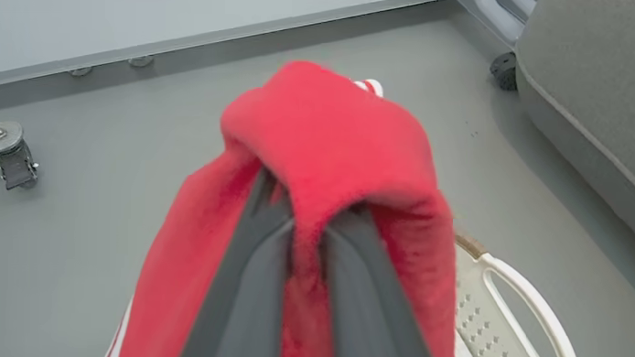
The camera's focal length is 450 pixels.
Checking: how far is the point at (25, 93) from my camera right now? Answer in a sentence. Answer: That's 648 mm.
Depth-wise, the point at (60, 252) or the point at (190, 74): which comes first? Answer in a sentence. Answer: The point at (60, 252) is nearer the lens.
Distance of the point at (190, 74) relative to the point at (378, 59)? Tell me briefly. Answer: 313 mm
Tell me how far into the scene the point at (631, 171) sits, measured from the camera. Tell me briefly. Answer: Depth: 474 mm.
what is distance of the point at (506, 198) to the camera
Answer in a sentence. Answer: That's 595 mm.
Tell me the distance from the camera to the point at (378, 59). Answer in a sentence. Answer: It's 742 mm away.
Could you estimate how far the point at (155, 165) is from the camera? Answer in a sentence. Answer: The point at (155, 165) sits about 588 mm away.
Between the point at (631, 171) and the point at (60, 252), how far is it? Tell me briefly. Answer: Straight line: 630 mm.
